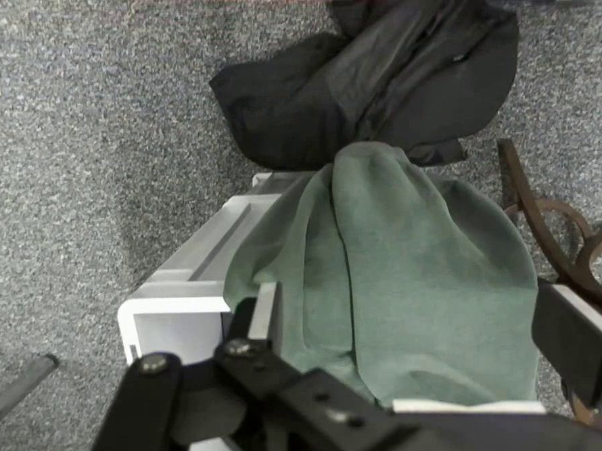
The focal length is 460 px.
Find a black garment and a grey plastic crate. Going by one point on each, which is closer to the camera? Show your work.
Black garment: at (390, 88), depth ≈ 88.3 cm
Grey plastic crate: at (181, 287), depth ≈ 46.3 cm
Comparison: 46.3 < 88.3
Closer: grey plastic crate
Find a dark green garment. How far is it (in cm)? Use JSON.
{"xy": [398, 230], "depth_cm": 44.7}
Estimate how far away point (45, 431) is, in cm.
140.9
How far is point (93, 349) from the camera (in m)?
1.312
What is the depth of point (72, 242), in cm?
121.5
